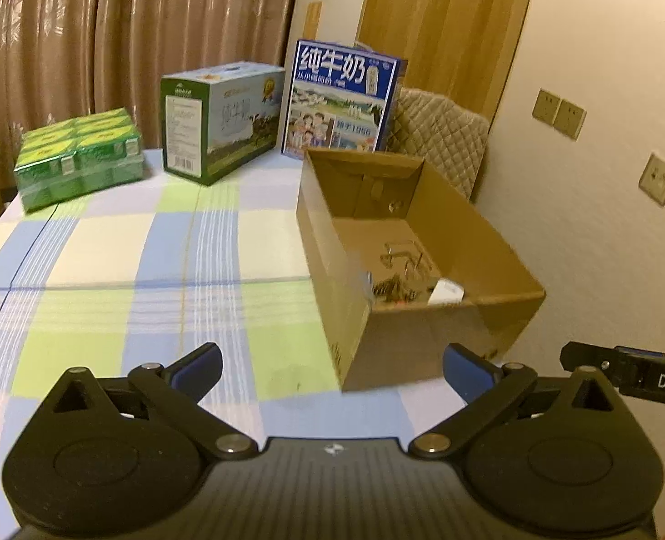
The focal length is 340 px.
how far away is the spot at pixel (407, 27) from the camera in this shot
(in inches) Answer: 25.7 in
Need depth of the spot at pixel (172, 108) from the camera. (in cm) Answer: 52.3 cm
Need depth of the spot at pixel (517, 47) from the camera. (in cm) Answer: 74.4 cm
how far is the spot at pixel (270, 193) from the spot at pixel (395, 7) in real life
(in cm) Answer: 54.1 cm
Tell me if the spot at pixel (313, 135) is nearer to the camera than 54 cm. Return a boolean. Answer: false
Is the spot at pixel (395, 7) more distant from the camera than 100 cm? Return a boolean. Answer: false
